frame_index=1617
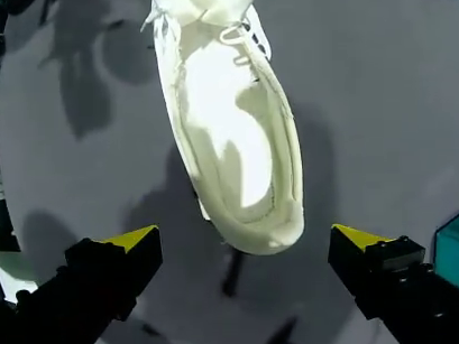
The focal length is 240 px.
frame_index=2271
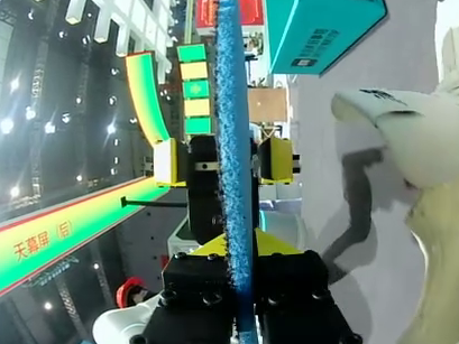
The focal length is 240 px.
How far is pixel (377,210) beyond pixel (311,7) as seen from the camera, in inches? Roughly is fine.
3 in

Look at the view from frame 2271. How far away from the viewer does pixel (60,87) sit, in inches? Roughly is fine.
182 in

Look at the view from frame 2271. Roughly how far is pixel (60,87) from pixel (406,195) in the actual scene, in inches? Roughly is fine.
261 in

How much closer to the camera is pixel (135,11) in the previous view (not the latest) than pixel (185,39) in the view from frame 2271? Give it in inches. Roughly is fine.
275 in

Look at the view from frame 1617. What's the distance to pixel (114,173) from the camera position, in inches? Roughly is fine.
9 in

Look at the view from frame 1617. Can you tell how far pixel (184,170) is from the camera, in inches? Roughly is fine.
9 in

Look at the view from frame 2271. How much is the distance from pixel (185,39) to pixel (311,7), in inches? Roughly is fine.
328 in

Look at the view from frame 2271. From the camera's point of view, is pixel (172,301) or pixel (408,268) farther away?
pixel (408,268)

